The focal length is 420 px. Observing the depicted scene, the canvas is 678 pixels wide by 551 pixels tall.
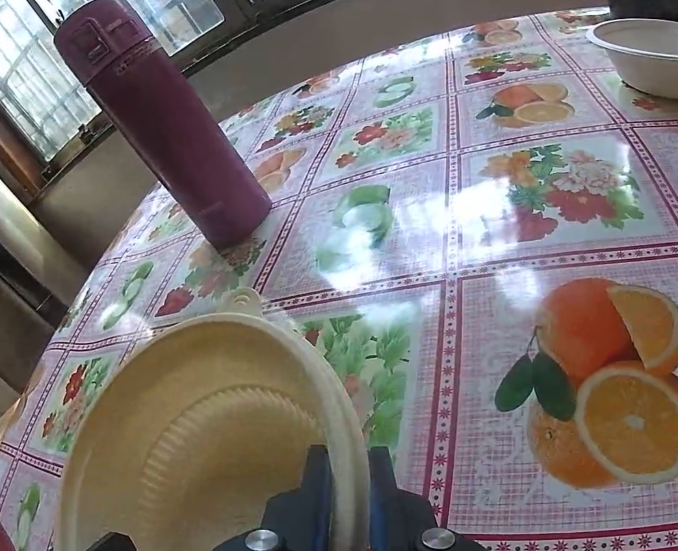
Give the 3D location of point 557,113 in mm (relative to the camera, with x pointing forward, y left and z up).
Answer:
(267, -158, 127)

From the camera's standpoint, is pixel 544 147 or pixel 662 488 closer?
pixel 662 488

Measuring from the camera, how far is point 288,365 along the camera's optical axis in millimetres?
136

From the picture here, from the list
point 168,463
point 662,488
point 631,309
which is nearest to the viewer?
point 662,488

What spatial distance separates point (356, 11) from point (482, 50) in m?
0.78

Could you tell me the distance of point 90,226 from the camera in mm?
1760

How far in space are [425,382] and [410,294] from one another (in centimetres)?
5.1

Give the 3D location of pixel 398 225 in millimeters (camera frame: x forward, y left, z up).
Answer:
(244, -34, 30)

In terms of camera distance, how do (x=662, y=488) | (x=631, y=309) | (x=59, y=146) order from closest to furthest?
(x=662, y=488) → (x=631, y=309) → (x=59, y=146)

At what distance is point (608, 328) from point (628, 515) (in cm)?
7.3

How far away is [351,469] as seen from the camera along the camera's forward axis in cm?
9.3

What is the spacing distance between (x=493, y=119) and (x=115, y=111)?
0.904ft

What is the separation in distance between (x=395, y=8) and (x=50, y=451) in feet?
3.98

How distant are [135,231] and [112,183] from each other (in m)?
1.35

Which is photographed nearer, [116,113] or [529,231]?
[529,231]

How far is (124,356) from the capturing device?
29.5 centimetres

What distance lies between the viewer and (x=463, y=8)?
951 millimetres

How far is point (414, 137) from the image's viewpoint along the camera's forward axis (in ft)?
1.05

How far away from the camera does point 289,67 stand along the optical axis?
1.18 m

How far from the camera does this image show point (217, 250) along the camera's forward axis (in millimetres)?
336

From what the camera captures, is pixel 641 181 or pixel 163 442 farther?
pixel 641 181

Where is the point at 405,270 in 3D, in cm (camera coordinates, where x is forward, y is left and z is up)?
(21.3, -3.4, 0.3)

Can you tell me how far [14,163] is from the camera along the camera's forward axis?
1.53 m
